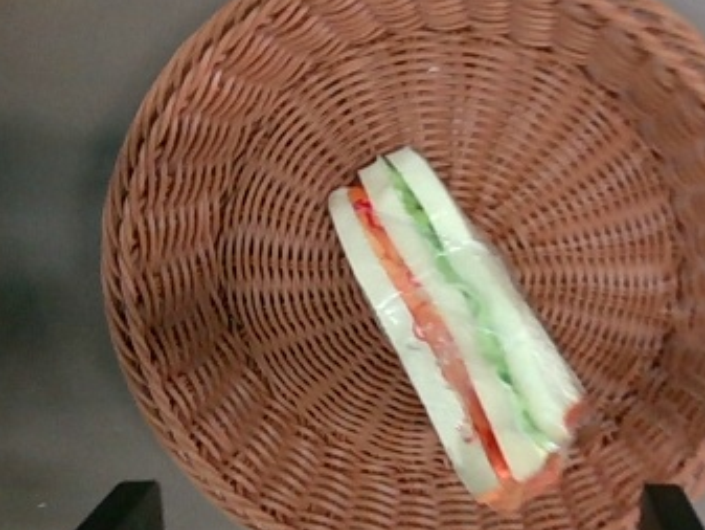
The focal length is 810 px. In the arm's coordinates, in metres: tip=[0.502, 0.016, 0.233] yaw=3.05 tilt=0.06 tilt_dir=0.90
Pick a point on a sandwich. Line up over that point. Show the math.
Sandwich: at (457, 323)
Where the gripper would land: (448, 281)
Offset right in the image ~ 0.003 m
Offset up in the image ~ -0.013 m
Image right, in the arm's axes = (cos(yaw), sin(yaw)) = (cos(3.05), sin(3.05)) = (-0.996, 0.091)
Image up, in the arm's axes = (-sin(yaw), cos(yaw)) = (-0.091, -0.996)
Move = offset right * image right + offset up * image up = 0.003 * (-0.996, 0.091) + (-0.013) * (-0.091, -0.996) = (-0.002, 0.013) m
Goal = tip + move = (0.502, 0.016) + (-0.002, 0.013) = (0.500, 0.029) m
Length of the move = sqrt((-0.002)**2 + 0.013**2) = 0.013 m
Lined up before moving (within 0.02 m)? 0.013 < 0.02, so yes
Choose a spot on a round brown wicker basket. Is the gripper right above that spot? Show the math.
Round brown wicker basket: at (214, 244)
Where the gripper would land: (448, 281)
Offset right in the image ~ -0.114 m
Offset up in the image ~ 0.000 m
Image right, in the arm's axes = (cos(yaw), sin(yaw)) = (cos(3.05), sin(3.05)) = (-0.996, 0.091)
Image up, in the arm's axes = (-sin(yaw), cos(yaw)) = (-0.091, -0.996)
Move = offset right * image right + offset up * image up = -0.114 * (-0.996, 0.091) + 0.000 * (-0.091, -0.996) = (0.114, -0.010) m
Goal = tip + move = (0.502, 0.016) + (0.114, -0.010) = (0.616, 0.006) m
Length of the move = sqrt(0.114**2 + (-0.010)**2) = 0.114 m
Lined up (within 0.02 m)? 0.114 >= 0.02, so no
